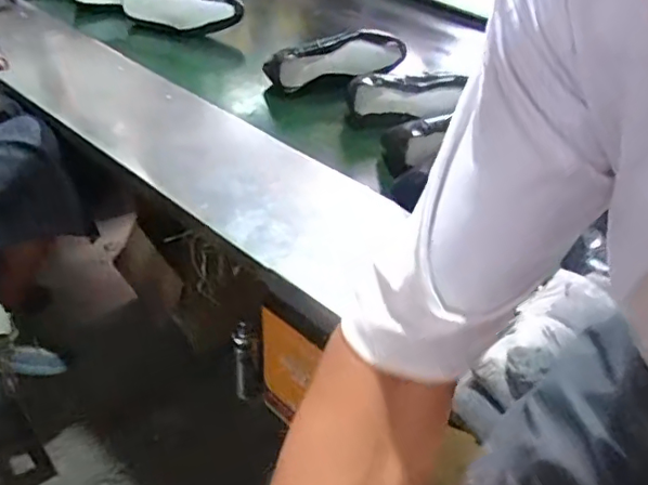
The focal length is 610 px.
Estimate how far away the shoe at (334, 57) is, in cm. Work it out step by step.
Opposite edges: (265, 74), (405, 43)
Physical span across the view ≈ 28.9 cm
Span in the image = √((405 − 265)² + (74 − 43)²) = 143 px
Distance = focal length × physical span / span in the image = 610 × 28.9 / 143 = 123.3 cm
